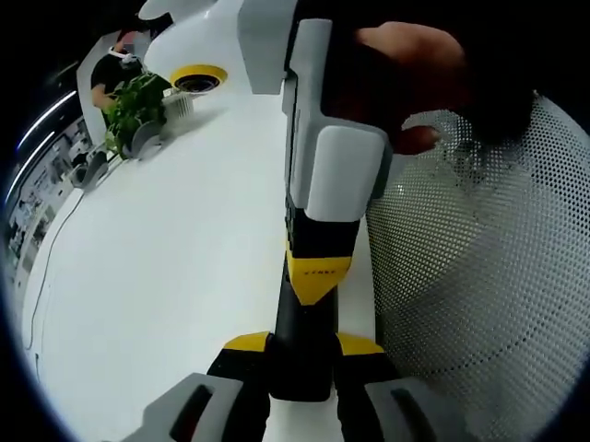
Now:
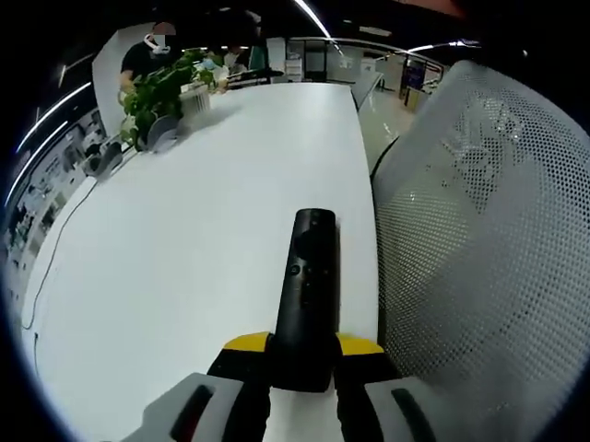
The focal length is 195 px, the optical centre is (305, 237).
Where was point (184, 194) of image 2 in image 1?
[170, 203]
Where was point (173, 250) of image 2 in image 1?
[163, 263]
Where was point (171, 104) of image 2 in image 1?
[155, 109]
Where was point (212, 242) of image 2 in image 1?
[201, 253]
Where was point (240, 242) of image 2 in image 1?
[229, 251]
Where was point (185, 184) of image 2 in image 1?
[171, 192]
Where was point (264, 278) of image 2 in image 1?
[256, 288]
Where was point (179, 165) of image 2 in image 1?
[164, 172]
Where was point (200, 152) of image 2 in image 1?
[185, 157]
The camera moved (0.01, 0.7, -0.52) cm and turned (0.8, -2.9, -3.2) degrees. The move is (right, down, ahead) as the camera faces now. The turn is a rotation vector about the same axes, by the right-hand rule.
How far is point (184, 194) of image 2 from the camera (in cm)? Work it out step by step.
In image 1: (170, 203)
Lens distortion: too large to triangulate
Depth by eye ≈ 22.8 cm
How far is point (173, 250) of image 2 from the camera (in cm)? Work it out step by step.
In image 1: (163, 263)
Lens distortion: too large to triangulate
Depth by eye ≈ 16.8 cm
